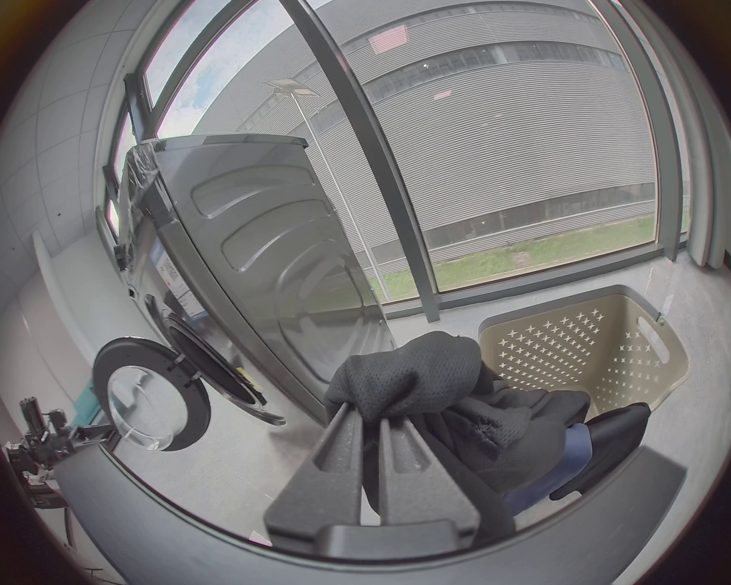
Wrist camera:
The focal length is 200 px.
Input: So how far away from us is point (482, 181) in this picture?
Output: It's roughly 67.2 centimeters from the lens.
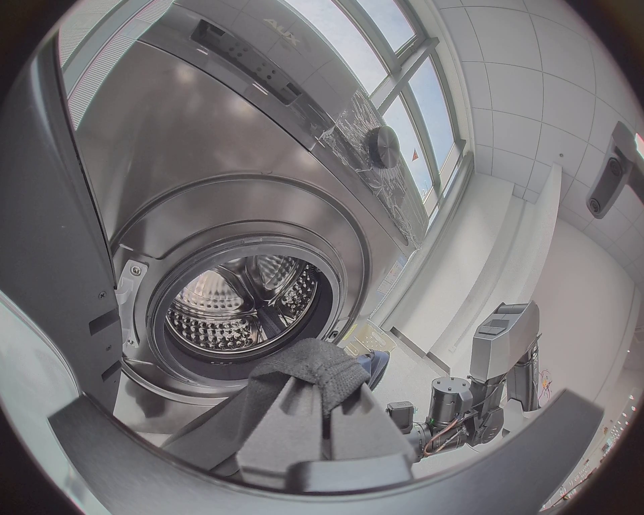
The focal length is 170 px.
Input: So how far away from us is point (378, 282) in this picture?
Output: It's roughly 38.1 centimeters from the lens.
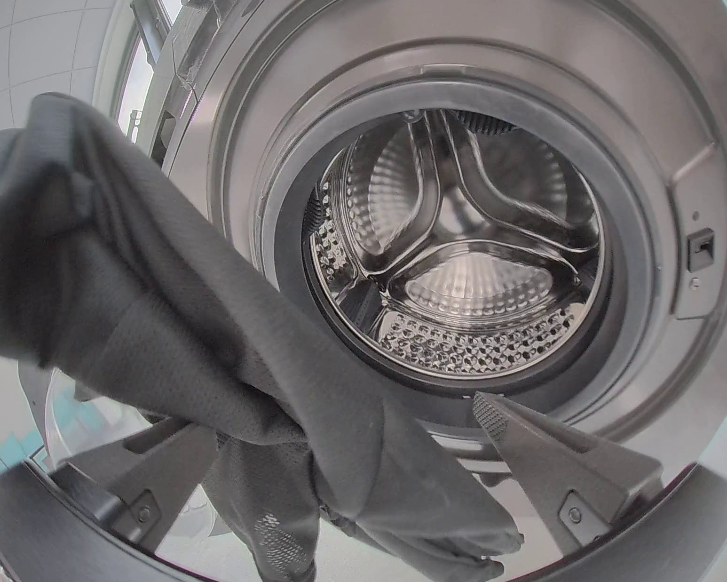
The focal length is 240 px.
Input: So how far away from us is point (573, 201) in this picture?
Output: It's roughly 30.4 centimeters from the lens.
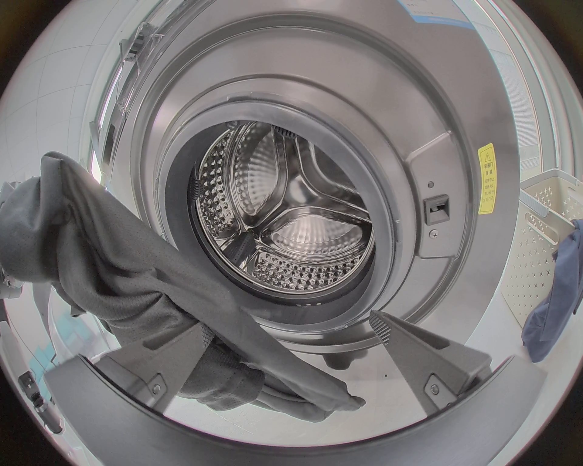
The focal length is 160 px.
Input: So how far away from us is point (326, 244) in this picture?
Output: It's roughly 47.5 centimeters from the lens.
